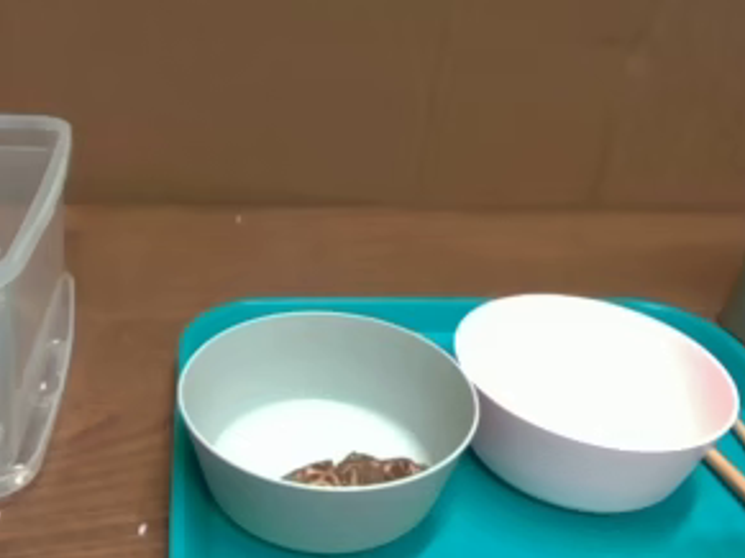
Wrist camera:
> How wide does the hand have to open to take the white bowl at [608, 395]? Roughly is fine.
109 mm
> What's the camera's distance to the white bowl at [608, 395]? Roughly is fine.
402 mm
